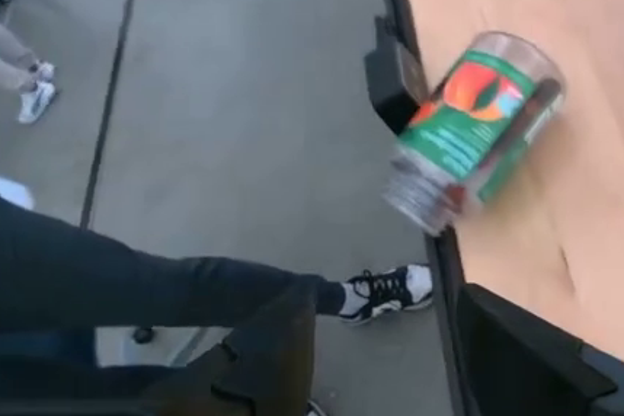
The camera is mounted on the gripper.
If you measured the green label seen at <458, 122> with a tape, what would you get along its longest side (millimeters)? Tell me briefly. About 64mm, I think.
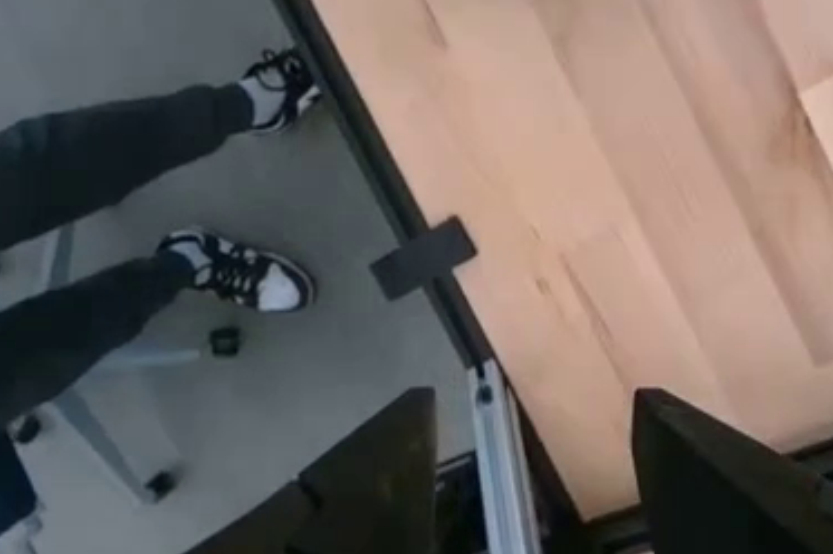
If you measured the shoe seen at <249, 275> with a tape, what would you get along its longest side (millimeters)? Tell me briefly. About 315mm, I think.
